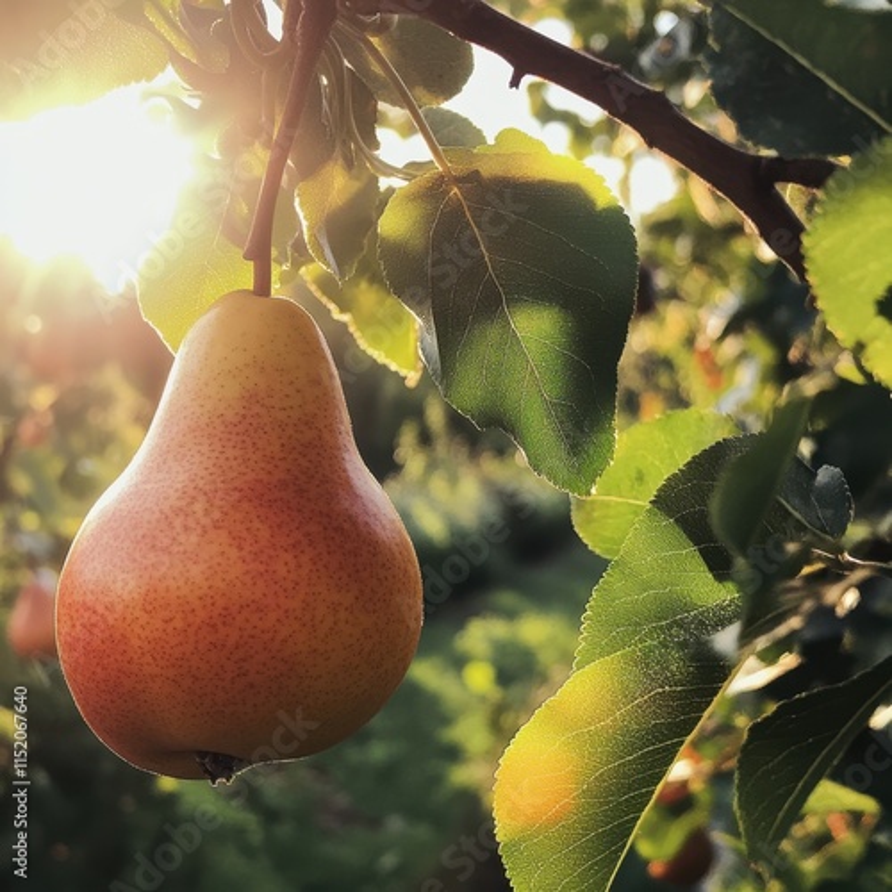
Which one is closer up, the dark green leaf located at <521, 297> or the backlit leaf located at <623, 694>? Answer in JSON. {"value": "backlit leaf"}
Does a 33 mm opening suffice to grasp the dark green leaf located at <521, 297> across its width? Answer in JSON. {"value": false}
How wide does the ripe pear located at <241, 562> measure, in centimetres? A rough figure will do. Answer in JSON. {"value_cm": 7}
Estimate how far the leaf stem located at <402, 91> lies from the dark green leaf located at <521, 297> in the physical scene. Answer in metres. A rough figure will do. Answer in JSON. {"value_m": 0.05}
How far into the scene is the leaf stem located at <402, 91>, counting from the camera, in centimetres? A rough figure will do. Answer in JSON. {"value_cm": 37}
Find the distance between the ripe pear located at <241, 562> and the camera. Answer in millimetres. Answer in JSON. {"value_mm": 331}
